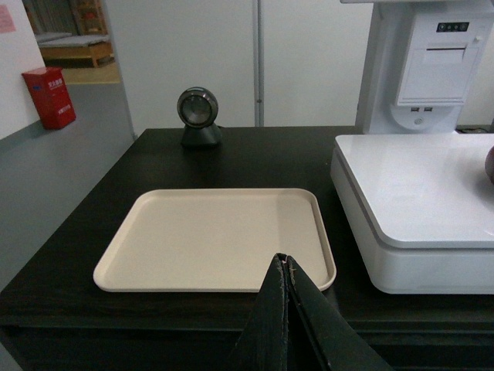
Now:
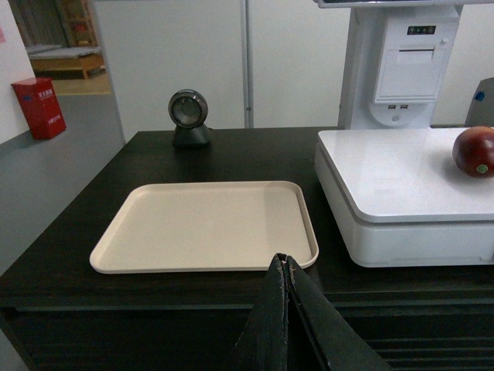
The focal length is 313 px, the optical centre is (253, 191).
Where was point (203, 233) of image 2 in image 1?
[212, 246]
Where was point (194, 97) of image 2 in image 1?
[204, 96]
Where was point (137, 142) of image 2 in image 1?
[145, 141]
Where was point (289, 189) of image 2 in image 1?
[303, 198]
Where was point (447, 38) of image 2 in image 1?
[481, 36]
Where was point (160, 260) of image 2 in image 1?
[167, 276]
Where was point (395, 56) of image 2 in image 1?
[422, 56]
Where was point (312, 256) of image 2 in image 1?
[329, 277]
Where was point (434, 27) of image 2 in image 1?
[467, 24]
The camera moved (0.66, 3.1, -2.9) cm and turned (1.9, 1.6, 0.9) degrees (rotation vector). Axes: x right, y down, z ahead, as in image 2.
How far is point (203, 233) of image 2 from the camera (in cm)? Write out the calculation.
Same point in image 1: (212, 246)
Lens distortion: small
Without the rotation = (212, 246) rotated by (-1.9, -1.6, -0.9) degrees = (204, 258)
Parallax in y = 258 - 233 = 25 px
Pixels from centre = 258 - 191 = 67 px
Depth = (focal length * move down - pixels from centre * move ahead) / parallax = (313 * 3.1 - 67 * (-2.9)) / 25 = (970.3 - (-194.3)) / 25 = 1164.6 / 25 = 46.6 cm
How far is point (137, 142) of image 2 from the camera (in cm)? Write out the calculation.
Same point in image 1: (145, 141)
Lens distortion: small
Without the rotation = (145, 141) rotated by (-1.9, -1.6, -0.9) degrees = (135, 153)
Parallax in y = 153 - 142 = 11 px
Pixels from centre = 153 - 191 = -38 px
Depth = (focal length * move down - pixels from centre * move ahead) / parallax = (313 * 3.1 - (-38) * (-2.9)) / 11 = (970.3 - 110.2) / 11 = 860.1 / 11 = 78.2 cm
